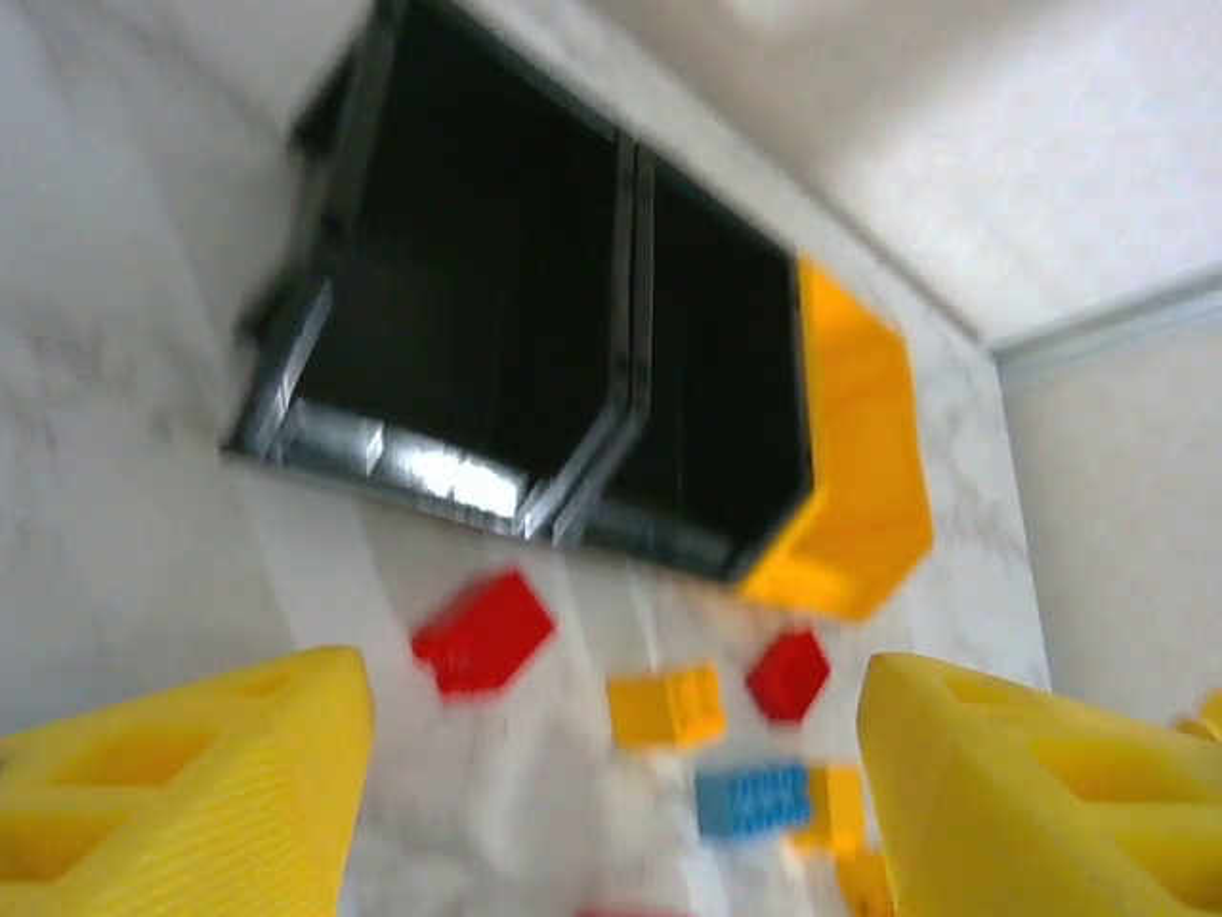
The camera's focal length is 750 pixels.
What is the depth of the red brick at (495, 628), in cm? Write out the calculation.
Actual span ≈ 4.8 cm
Opposite edges: (434, 675), (539, 596)
Span in the image = √((539 − 434)² + (675 − 596)²) = 131 px
Distance from the camera = focal length × actual span / span in the image = 750 × 4.8 / 131 = 27.5 cm
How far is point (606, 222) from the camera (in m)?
0.308
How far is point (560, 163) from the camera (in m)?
0.330
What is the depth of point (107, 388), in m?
0.233
